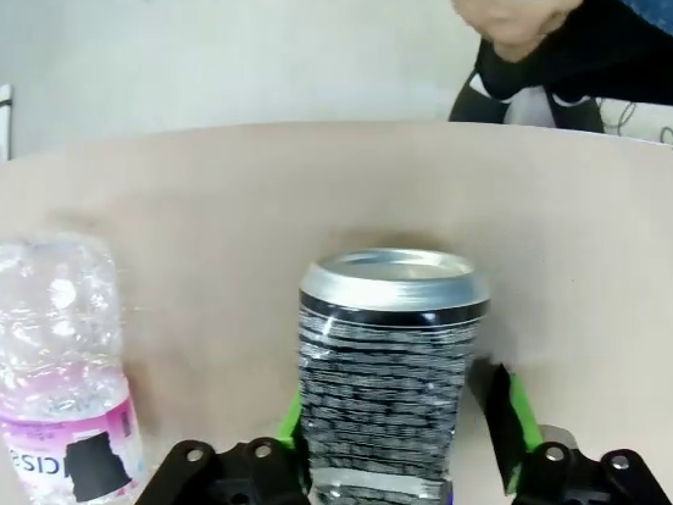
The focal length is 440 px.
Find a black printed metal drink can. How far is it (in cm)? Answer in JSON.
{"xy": [391, 317], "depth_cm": 10.0}
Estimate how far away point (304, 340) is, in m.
0.109
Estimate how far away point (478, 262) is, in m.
0.143
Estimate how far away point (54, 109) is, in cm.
98.1
